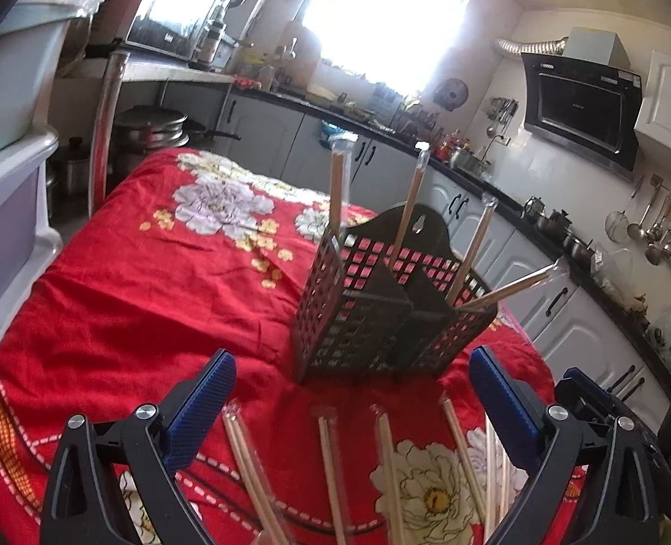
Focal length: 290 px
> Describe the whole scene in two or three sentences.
A table covered with a red floral cloth stands in a kitchen, with a dark perforated holder on it containing some wrapped chopsticks. More sticks lie on the cloth in front of the holder, between the two blue-padded fingers of a gripper. Behind the table are pale cabinets with a dark countertop, hanging utensils and a bright window.
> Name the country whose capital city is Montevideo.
Montevideo is the capital of Uruguay.
> Is the black perforated utensil basket at x=390, y=323 less than 10 cm out from the lens?
no
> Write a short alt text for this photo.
A robot gripper faces a dark perforated holder and wrapped chopsticks on a red floral cloth in a kitchen.
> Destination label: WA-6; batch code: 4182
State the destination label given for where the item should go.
The destination label is WA-6.
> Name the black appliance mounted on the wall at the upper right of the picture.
A range hood
